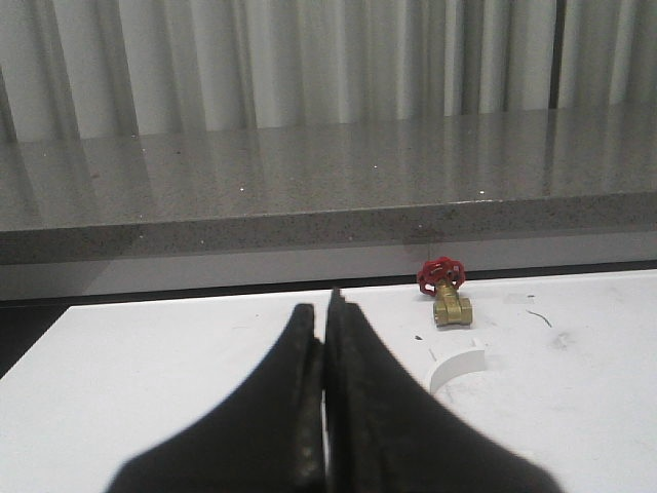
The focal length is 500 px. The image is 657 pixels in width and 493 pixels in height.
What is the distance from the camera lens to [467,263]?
584mm

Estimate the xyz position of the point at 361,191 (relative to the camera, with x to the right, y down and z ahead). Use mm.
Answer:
(40, -39, 618)

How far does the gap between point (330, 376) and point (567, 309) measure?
1.547 feet

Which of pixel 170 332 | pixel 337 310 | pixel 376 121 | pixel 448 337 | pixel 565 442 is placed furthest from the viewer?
pixel 376 121

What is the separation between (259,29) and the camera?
3.575 ft

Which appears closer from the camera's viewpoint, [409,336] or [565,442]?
[565,442]

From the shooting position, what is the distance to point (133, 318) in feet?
1.80

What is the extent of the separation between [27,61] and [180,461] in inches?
51.03

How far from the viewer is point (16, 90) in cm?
112.7

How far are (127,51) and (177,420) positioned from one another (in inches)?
36.50

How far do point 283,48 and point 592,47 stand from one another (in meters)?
0.69

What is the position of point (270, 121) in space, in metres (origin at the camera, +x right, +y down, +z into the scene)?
(-0.136, -0.234, 1.159)

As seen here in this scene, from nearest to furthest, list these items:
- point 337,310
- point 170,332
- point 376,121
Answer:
point 337,310 < point 170,332 < point 376,121

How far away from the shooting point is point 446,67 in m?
1.12

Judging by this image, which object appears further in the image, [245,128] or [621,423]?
[245,128]

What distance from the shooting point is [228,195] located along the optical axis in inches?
25.21

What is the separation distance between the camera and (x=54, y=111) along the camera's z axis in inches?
46.35

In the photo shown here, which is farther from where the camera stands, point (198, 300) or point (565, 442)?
point (198, 300)

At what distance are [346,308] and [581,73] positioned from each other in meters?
1.22

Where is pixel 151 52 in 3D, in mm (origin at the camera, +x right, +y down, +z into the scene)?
(-390, -374, 1110)

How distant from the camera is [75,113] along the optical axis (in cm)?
116.4

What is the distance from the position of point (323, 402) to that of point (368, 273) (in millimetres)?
499

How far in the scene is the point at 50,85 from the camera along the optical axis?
1.16 metres
